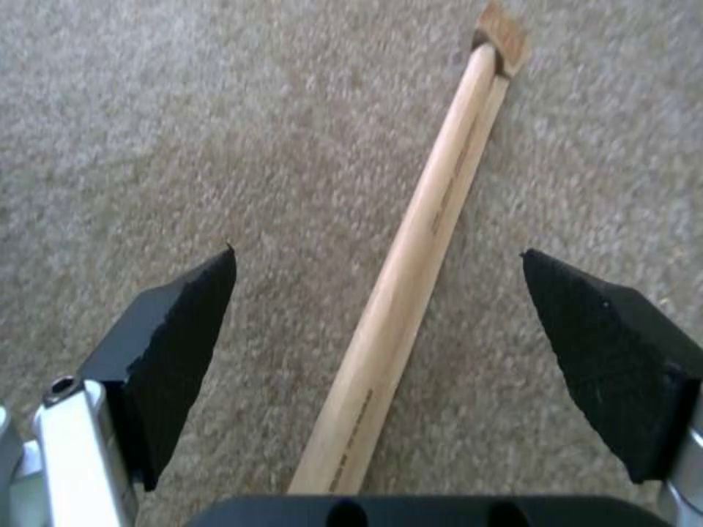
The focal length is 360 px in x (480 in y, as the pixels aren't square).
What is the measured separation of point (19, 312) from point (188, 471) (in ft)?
0.290

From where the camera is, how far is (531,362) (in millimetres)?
113

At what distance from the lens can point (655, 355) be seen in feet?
0.234

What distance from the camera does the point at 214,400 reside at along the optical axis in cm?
12.0

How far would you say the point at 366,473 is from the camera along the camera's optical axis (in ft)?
0.363

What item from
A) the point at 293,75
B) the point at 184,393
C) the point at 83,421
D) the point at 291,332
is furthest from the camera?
the point at 293,75

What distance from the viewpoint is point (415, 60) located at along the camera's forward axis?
0.497ft

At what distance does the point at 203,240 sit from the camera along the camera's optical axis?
0.138m

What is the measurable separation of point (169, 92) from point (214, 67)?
2.2cm

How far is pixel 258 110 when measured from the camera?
153mm

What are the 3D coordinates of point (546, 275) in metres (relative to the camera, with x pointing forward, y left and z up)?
(0.107, -0.059, -0.003)

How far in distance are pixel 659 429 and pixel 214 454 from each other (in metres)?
0.117

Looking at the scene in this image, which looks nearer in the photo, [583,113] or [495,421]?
[495,421]

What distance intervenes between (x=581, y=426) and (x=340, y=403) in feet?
0.242

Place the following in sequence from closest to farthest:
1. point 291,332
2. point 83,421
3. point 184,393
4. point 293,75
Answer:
point 83,421 < point 184,393 < point 291,332 < point 293,75

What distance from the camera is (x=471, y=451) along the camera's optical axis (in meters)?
0.107

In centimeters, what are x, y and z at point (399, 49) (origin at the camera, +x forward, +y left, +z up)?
(15.4, -2.1, 6.9)

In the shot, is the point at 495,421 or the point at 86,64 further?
the point at 86,64

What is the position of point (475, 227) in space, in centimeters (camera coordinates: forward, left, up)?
(12.8, -4.5, 0.9)

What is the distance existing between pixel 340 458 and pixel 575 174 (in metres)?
0.113

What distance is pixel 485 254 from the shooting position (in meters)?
0.125

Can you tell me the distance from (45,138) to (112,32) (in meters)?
0.051

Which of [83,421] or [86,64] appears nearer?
[83,421]
